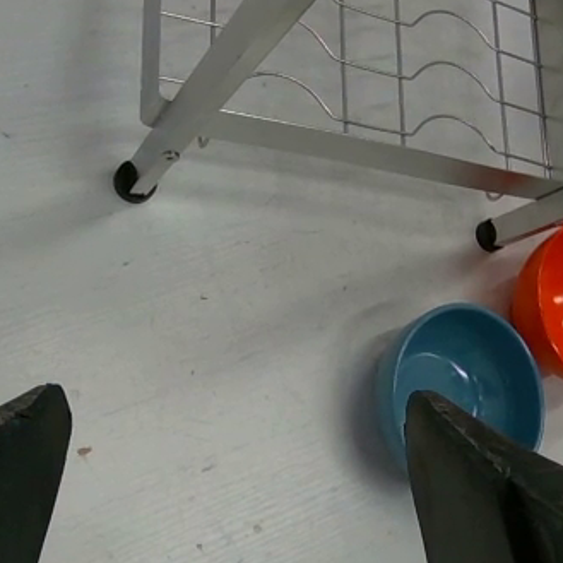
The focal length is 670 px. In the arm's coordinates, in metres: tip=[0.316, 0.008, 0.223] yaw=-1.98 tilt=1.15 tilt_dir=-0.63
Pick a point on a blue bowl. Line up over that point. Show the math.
Blue bowl: at (466, 382)
Where the gripper would land: (68, 444)
Offset right in the picture ≈ 0.250 m
Offset up in the picture ≈ 0.044 m
Picture right, in the arm's axes = (cos(yaw), sin(yaw)) = (cos(-1.98), sin(-1.98)) = (-0.398, -0.917)
Picture up, in the arm's axes = (-sin(yaw), cos(yaw)) = (0.917, -0.398)
Move = offset right × picture right + offset up × picture up = 0.250 × (-0.398, -0.917) + 0.044 × (0.917, -0.398) = (-0.059, -0.247) m
New position = tip + move = (0.316, 0.008) + (-0.059, -0.247) = (0.257, -0.239) m
Length of the move = √((-0.059)² + (-0.247)²) = 0.254 m
Lined up to begin with (within 0.02 m)? 0.254 ≥ 0.02, so no
